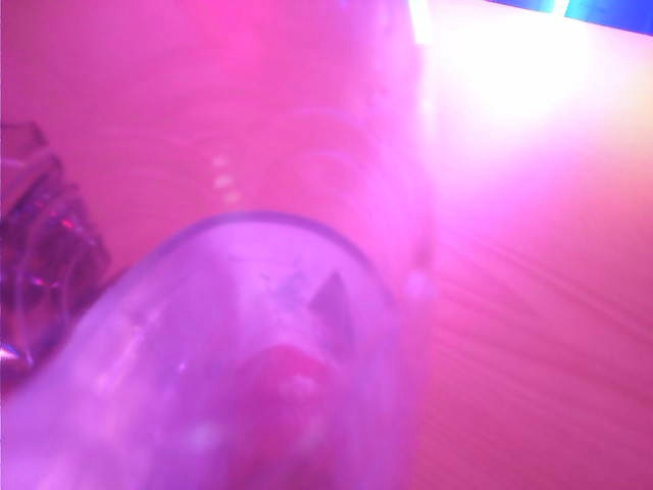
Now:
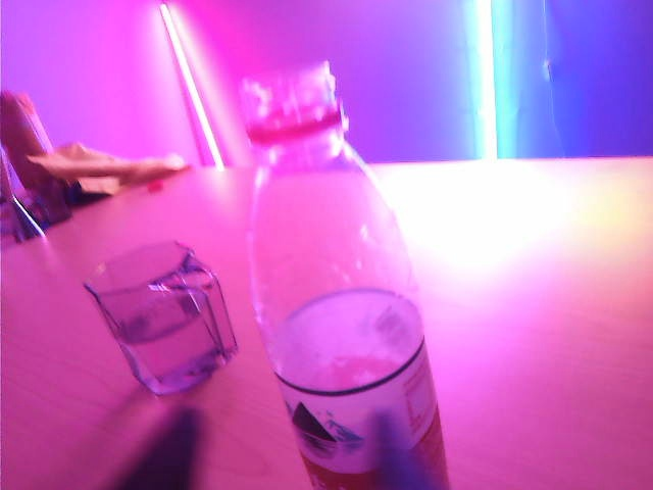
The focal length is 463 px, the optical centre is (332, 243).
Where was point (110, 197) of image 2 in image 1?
out of view
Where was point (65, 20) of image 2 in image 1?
out of view
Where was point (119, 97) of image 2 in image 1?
out of view
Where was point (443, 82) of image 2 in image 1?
out of view
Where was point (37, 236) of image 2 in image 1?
out of view
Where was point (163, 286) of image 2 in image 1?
out of view
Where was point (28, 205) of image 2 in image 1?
out of view
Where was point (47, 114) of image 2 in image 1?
out of view
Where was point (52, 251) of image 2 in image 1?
out of view
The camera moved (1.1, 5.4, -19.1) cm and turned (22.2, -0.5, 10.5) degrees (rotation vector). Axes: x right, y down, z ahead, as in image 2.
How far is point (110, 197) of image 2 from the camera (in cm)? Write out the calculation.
Match in image 1: out of view, so can't triangulate
Estimated depth ≈ 100.7 cm
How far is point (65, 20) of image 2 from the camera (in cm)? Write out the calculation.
Match in image 1: out of view, so can't triangulate
Estimated depth ≈ 193.2 cm
